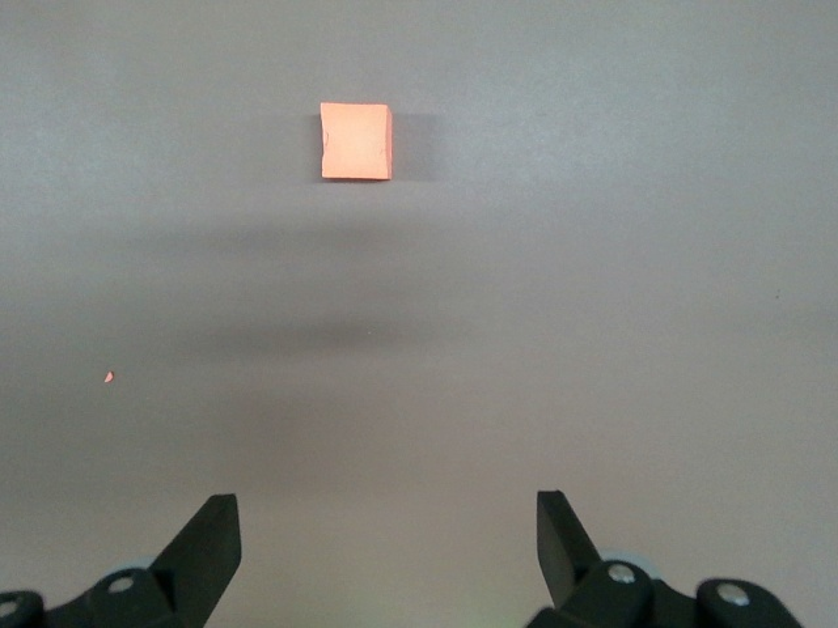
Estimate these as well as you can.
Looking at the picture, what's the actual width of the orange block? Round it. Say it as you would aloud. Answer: six centimetres
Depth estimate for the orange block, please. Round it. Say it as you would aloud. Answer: forty-five centimetres
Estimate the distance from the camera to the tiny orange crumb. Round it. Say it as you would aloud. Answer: fifty-seven centimetres
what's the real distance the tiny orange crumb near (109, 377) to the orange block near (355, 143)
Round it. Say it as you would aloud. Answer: thirty-nine centimetres
